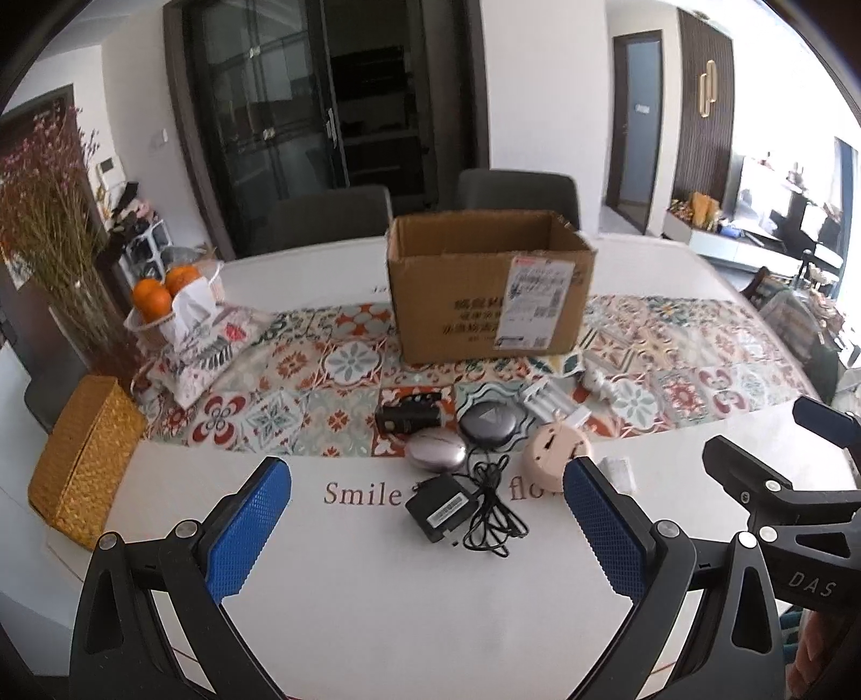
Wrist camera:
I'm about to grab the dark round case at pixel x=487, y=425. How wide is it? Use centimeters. About 5.5 cm.
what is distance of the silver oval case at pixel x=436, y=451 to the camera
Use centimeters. About 31.6 cm.
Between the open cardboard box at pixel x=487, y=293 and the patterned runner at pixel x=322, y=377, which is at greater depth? The patterned runner.
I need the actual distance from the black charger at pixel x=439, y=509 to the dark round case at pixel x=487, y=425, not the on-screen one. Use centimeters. About 10.4 cm.
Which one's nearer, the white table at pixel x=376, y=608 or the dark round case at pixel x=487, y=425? The white table.
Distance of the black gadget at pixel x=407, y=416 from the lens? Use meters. About 0.349 m.
